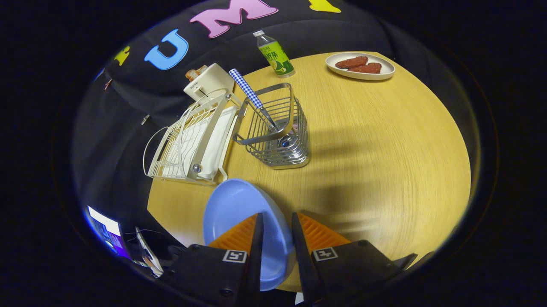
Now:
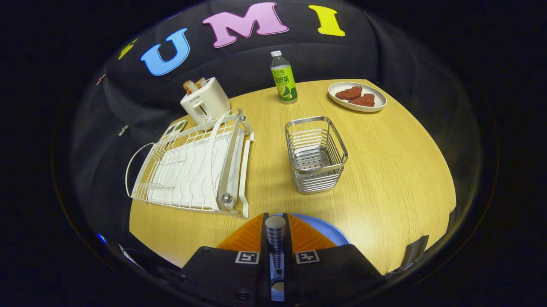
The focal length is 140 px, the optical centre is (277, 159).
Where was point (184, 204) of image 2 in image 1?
[183, 177]
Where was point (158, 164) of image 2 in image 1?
[172, 144]
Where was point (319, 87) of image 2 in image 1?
[320, 60]
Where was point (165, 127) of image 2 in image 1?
[183, 111]
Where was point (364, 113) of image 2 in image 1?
[366, 81]
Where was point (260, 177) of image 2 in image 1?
[241, 150]
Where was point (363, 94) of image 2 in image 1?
[368, 63]
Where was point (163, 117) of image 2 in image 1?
[181, 102]
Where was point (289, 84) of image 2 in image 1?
[280, 58]
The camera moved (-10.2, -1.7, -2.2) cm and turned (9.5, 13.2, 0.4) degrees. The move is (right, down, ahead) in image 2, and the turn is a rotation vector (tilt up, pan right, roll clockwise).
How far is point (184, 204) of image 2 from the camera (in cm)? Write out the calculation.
Match in image 1: (183, 177)
Lens distortion: too large to triangulate
Depth by eye ≈ 27.7 cm
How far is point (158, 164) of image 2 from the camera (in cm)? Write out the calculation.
Match in image 1: (172, 144)
Lens distortion: too large to triangulate
Depth by eye ≈ 39.8 cm
